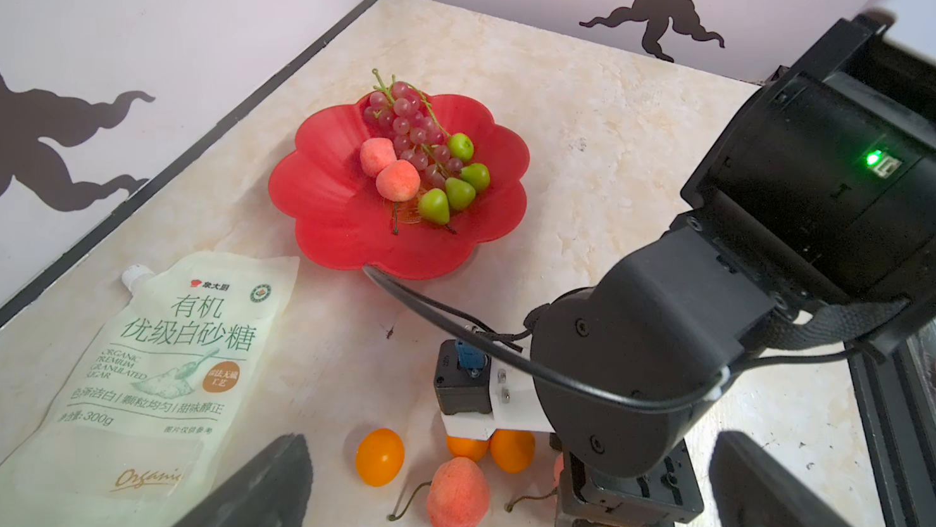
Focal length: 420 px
Query: Suppose you drive the end effector forward by 20 cm. Would you still come up short of the white pouch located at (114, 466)?
Result: nope
Query: how far left or right do the fingers have to go to be in line with the red fruit bowl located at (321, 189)
Result: left: 18.8 cm
Query: Find the distance between the red fruit bowl and the camera.
Result: ~44.0 cm
Query: How far sideways must you move the gripper to be aligned with the white pouch?
Result: left: 25.3 cm
